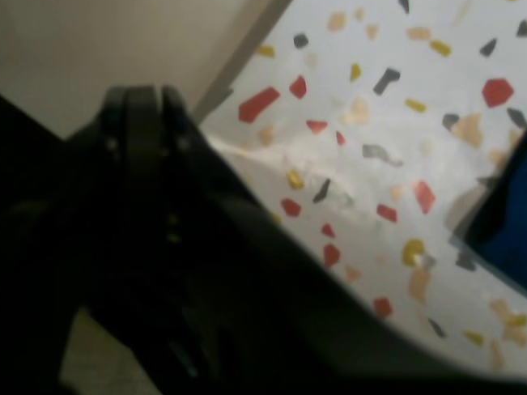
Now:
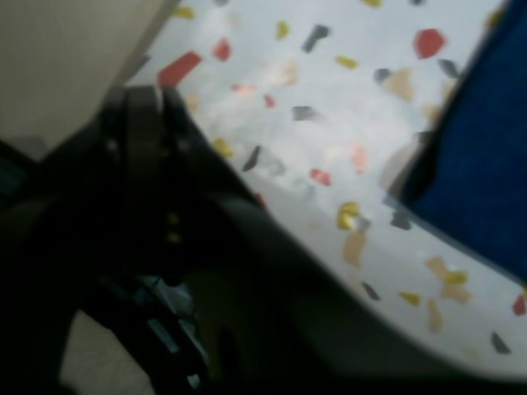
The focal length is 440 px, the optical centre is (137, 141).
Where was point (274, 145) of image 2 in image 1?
[343, 179]
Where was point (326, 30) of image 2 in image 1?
[397, 74]
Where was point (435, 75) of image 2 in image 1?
[503, 123]
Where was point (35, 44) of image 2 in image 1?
[120, 71]
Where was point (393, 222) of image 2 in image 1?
[458, 263]
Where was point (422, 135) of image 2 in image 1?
[489, 180]
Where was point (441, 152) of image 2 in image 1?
[509, 198]
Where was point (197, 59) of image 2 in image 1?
[275, 95]
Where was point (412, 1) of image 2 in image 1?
[482, 51]
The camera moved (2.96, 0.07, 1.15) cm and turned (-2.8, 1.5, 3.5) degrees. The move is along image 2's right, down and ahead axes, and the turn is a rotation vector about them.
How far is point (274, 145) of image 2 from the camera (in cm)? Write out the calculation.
In image 1: (343, 179)
Lens distortion: small
With the camera's turn undone = (343, 179) rotated by (2.8, -1.5, -3.5) degrees = (330, 145)
Parallax in x = 330 - 274 = 56 px
Pixels from centre = 330 - 137 = 193 px
Depth = (focal length · move right - pixels from centre · move ahead) / parallax = (440 · 2.96 - 193 · 1.15) / 56 = (1302.4 - 221.95) / 56 = 1080.45 / 56 = 19.3 cm
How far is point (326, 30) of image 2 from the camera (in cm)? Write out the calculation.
In image 1: (397, 74)
Lens distortion: small
With the camera's turn undone = (397, 74) rotated by (2.8, -1.5, -3.5) degrees = (379, 38)
Parallax in x = 379 - 326 = 53 px
Pixels from centre = 379 - 137 = 242 px
Depth = (focal length · move right - pixels from centre · move ahead) / parallax = (440 · 2.96 - 242 · 1.15) / 53 = (1302.4 - 278.3) / 53 = 1024.1 / 53 = 19.3 cm
